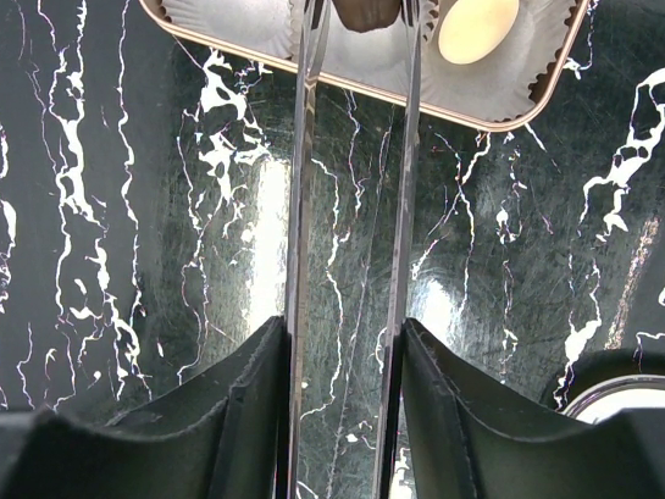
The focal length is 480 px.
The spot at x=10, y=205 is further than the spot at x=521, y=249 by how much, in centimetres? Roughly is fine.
~7 cm.
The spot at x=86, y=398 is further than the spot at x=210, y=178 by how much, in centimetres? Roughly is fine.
~7 cm.
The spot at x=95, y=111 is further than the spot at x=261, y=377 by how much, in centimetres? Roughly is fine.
~20 cm.
